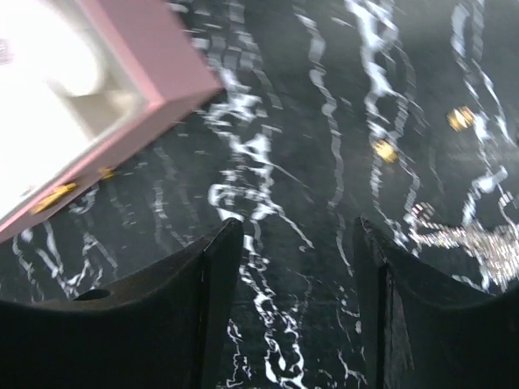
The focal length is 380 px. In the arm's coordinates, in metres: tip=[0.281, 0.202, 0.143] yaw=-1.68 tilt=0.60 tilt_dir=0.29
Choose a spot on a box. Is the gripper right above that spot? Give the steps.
Box: pixel (78, 73)
Where the gripper would land: (348, 149)
Error right in the picture ~ -0.128 m
Error up in the picture ~ 0.055 m
Picture right, in the arm's axes = (cos(yaw), sin(yaw)) = (cos(-1.68), sin(-1.68)) = (-0.109, -0.994)
Picture up, in the arm's axes = (-sin(yaw), cos(yaw)) = (0.994, -0.109)
Move = error right * picture right + error up * picture up = -0.128 * (-0.109, -0.994) + 0.055 * (0.994, -0.109) = (0.069, 0.121) m
Goal = tip + move = (0.281, 0.202) + (0.069, 0.121) = (0.350, 0.323) m
Length of the move = sqrt(0.069**2 + 0.121**2) = 0.139 m
Lined up (within 0.02 m)? 0.139 >= 0.02, so no
